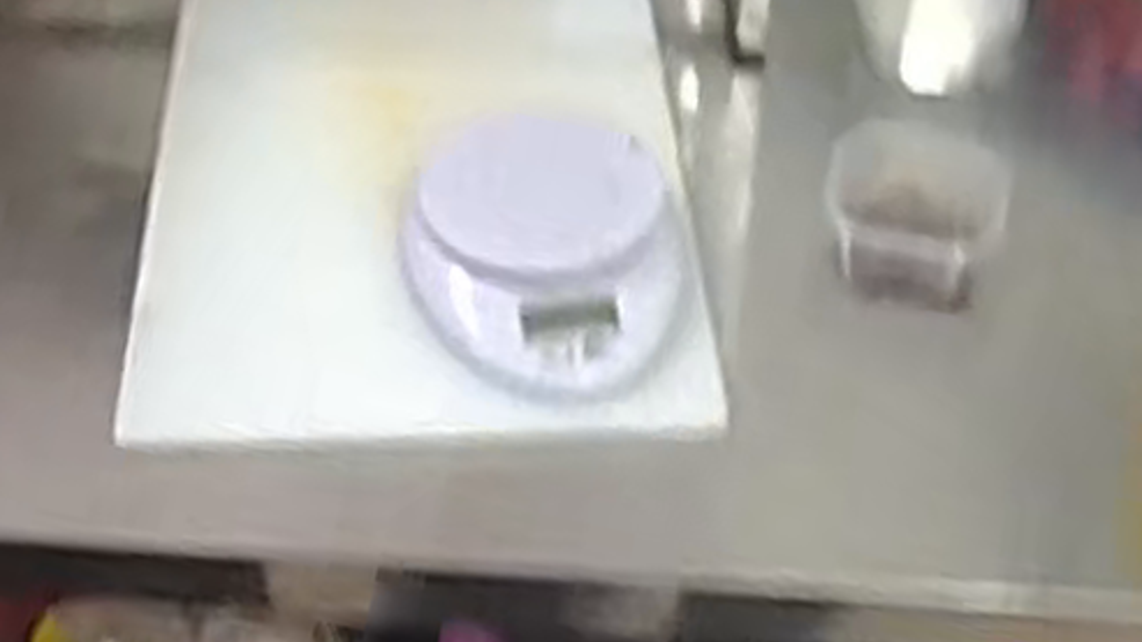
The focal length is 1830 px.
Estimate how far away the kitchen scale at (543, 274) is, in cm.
79.5
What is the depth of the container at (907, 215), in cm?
82.7
